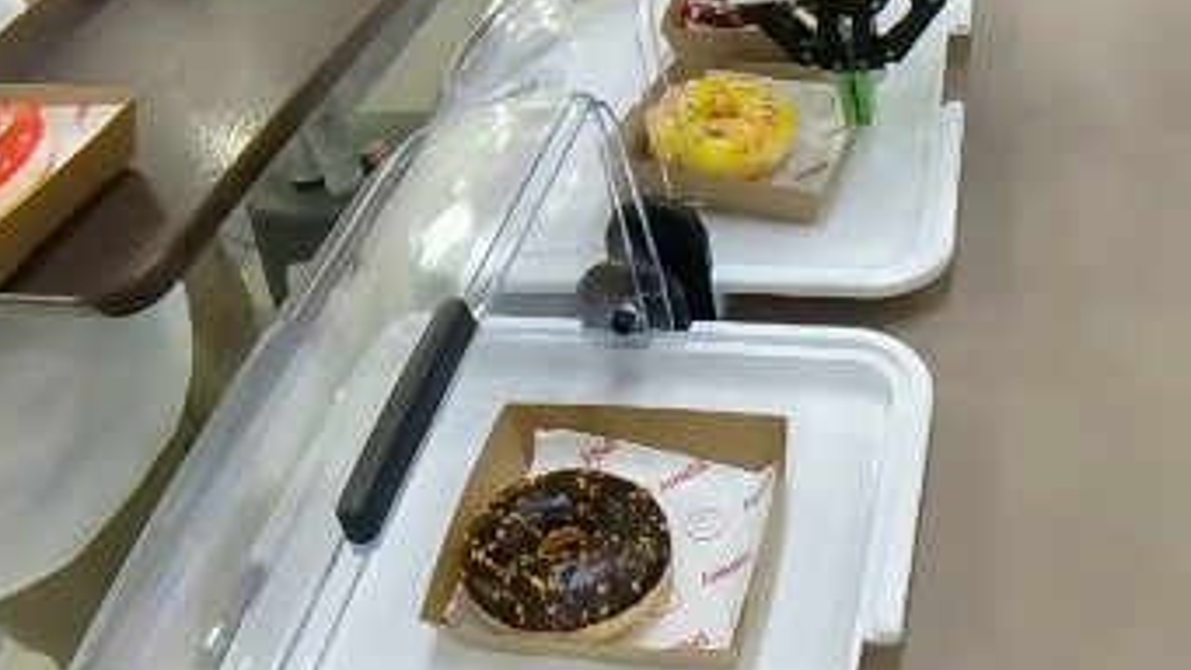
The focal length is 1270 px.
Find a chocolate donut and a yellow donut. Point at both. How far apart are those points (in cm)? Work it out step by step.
Chocolate donut: pixel (571, 553), depth ≈ 54.7 cm
Yellow donut: pixel (724, 123), depth ≈ 75.2 cm
Gap in the image plane ≈ 24.6 cm
Depth gap = 75.2 - 54.7 = 20.5 cm
Distance = √(gap in the image plane² + depth gap²) = √(24.6² + 20.5²) = 32.0 cm
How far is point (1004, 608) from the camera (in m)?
0.537
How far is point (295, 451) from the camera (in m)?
0.421
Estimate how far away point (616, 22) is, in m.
0.594
